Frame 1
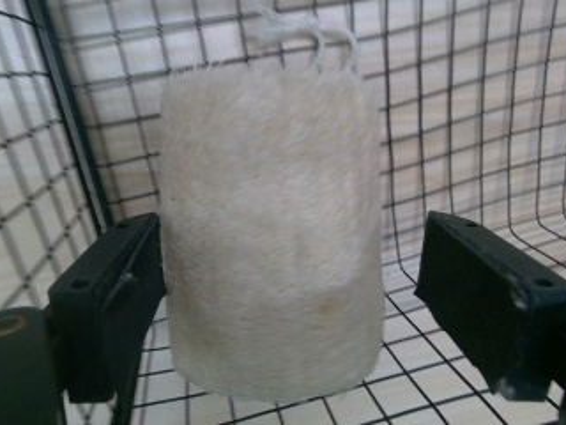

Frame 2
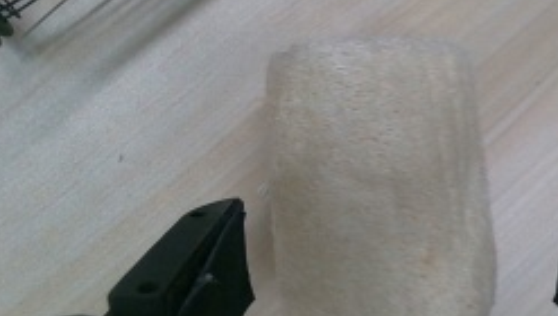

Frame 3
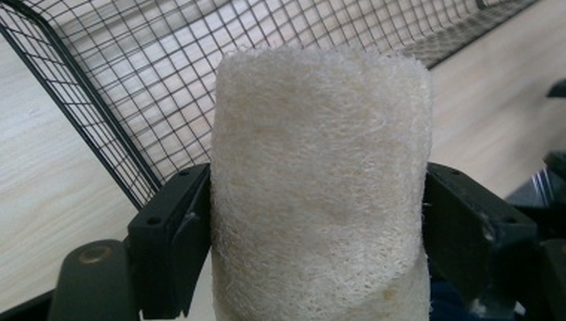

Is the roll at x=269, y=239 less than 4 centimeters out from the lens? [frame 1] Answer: No.
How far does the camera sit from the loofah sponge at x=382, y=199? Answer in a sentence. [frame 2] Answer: Its depth is about 11.4 centimeters.
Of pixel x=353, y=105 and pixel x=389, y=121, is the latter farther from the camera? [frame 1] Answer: Yes.
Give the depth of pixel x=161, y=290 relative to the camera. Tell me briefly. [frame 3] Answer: About 6.8 centimeters.
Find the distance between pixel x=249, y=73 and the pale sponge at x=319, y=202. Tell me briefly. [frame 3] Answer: Around 3.3 centimeters, point to point.
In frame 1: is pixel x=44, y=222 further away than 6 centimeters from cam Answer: Yes.
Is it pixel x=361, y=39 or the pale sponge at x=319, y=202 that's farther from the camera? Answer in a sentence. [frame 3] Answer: That would be pixel x=361, y=39.
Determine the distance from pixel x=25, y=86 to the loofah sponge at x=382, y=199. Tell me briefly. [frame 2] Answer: ~11.4 centimeters
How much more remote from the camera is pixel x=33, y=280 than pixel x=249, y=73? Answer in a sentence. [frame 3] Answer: My estimate is 16.2 centimeters.
